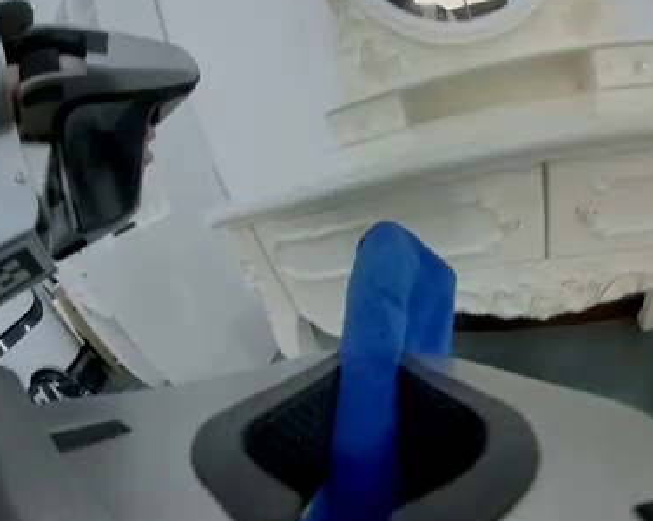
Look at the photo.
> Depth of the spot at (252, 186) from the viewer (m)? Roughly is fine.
0.96 metres
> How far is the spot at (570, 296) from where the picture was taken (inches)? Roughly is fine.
9 inches
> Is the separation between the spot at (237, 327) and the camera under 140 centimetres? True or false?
true
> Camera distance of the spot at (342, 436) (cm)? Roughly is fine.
9 centimetres
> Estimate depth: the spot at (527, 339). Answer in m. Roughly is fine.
0.74 metres
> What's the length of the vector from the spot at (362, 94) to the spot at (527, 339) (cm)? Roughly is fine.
92 centimetres
